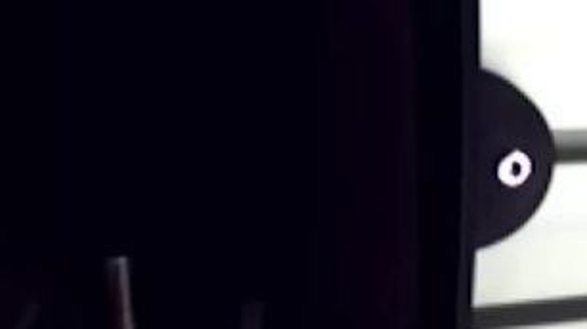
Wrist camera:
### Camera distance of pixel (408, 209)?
17 cm.

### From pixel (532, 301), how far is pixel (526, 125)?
6 cm.

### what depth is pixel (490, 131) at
17 cm.

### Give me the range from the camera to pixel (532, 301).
20 cm.

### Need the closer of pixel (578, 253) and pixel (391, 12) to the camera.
Pixel (391, 12).

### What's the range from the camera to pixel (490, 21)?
17 cm.

